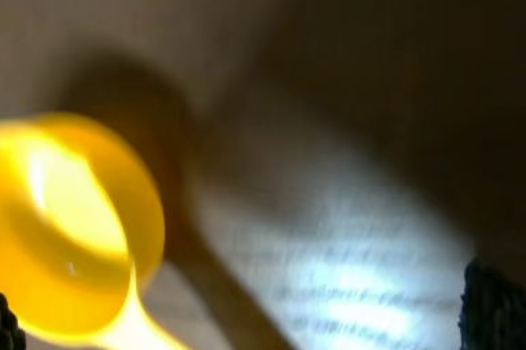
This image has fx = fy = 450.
What's the approach-axis offset to the yellow scoop at <54, 207> from the fingertips? -> 2.2 inches.
to reach the yellow scoop at <54, 207> do the jaws go right? (Y/N) -> N.
